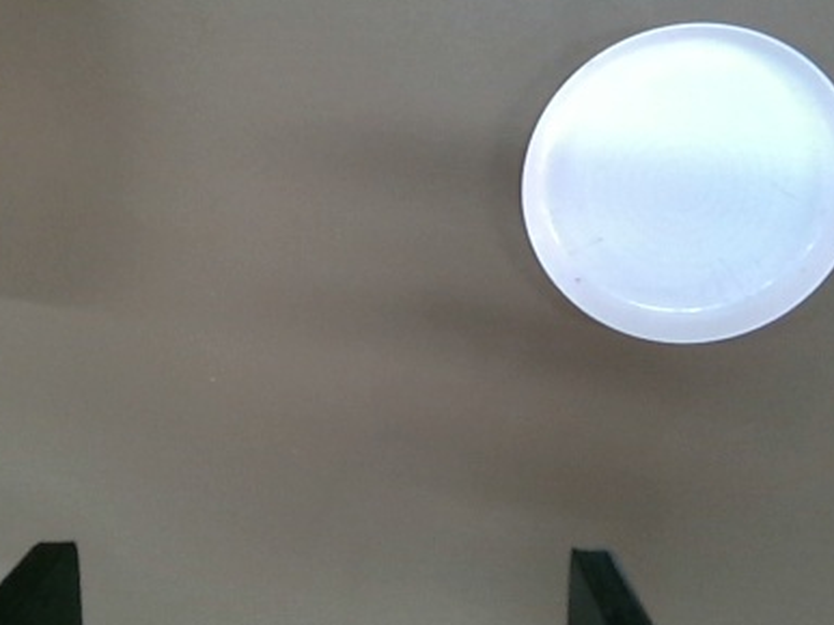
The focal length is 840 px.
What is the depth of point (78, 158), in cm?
57.8
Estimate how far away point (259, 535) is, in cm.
63.2
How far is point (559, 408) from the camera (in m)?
0.55
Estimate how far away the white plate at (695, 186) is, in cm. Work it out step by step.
Real size ≈ 18.4 cm
Opposite edges: (692, 24), (692, 341)
Size in the image = 341 − 24 = 317 px
Distance from the camera = focal length × real size / size in the image = 840 × 18.4 / 317 = 48.8 cm
